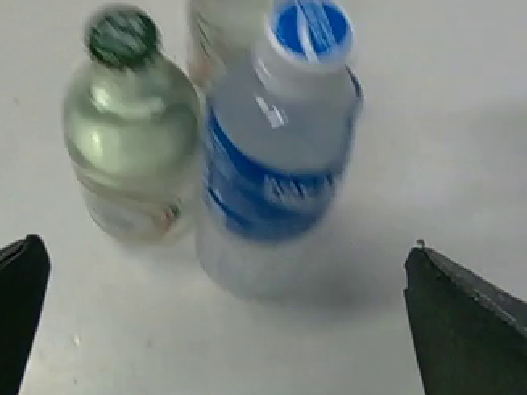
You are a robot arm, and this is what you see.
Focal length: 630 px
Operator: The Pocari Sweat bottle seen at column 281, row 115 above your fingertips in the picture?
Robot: Yes
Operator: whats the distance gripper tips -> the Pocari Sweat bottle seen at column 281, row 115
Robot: Approx. 7.8 centimetres
